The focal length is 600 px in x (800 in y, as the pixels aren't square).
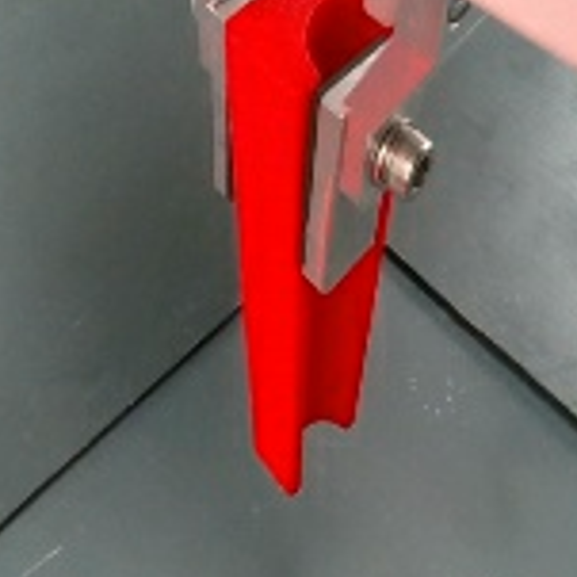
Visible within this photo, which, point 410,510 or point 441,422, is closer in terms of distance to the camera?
point 410,510

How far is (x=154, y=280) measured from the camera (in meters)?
0.374

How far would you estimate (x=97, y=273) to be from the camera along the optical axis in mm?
354

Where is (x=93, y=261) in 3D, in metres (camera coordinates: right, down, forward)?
(-0.116, -0.012, 0.352)

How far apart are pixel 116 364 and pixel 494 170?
0.265 meters

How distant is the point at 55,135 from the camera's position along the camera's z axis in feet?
1.115

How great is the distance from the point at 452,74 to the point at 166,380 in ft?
0.829

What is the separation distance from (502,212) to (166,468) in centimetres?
25.1

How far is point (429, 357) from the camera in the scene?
40.7 cm

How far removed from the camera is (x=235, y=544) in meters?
0.334

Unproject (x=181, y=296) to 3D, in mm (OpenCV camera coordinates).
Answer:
(-69, 4, 385)

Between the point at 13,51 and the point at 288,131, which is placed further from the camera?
the point at 13,51

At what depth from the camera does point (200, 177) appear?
392 mm

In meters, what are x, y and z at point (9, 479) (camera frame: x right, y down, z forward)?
(-0.158, 0.081, 0.325)

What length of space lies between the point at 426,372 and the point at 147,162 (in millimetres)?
207

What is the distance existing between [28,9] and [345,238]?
27.8cm

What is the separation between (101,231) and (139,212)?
0.085 feet

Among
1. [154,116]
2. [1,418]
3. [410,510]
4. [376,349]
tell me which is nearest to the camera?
[1,418]

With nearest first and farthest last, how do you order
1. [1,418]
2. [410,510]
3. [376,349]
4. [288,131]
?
[288,131] → [1,418] → [410,510] → [376,349]

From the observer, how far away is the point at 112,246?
1.177ft

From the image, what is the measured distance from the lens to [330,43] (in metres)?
0.134

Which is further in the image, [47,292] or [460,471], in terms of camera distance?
[460,471]

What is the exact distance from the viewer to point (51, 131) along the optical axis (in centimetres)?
33.9
